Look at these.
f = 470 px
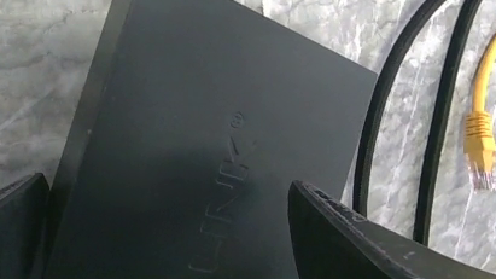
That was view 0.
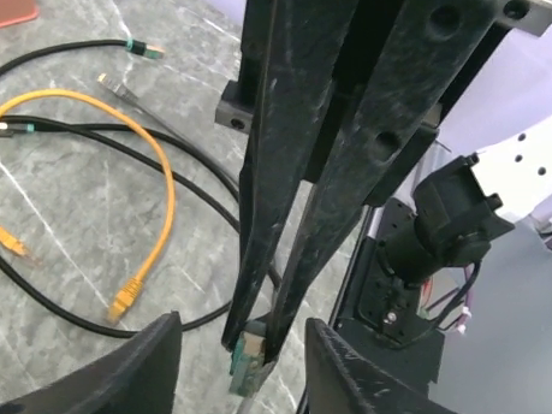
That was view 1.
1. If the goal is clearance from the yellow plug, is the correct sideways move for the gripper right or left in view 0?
Left.
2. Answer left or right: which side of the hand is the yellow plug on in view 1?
Left.
